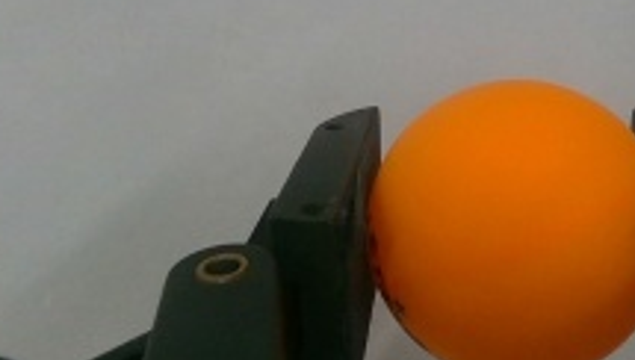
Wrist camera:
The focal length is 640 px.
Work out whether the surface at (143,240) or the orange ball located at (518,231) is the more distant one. surface at (143,240)
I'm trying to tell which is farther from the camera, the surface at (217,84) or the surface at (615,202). surface at (217,84)
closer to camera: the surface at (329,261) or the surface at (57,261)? surface at (329,261)
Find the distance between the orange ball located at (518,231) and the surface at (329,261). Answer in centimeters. 2.2
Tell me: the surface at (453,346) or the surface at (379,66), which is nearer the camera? surface at (453,346)
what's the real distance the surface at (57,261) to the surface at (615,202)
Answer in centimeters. 11.6
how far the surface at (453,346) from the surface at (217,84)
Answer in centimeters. 10.0
